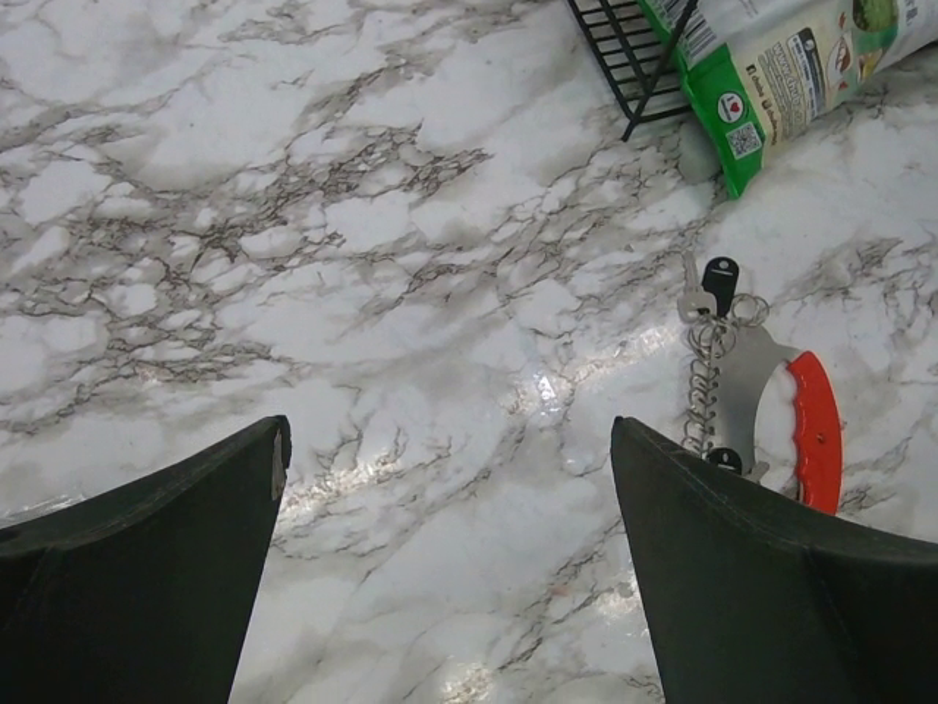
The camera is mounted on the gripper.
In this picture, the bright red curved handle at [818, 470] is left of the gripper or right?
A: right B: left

A: right

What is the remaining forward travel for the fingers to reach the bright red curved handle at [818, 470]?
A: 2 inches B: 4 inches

B: 4 inches

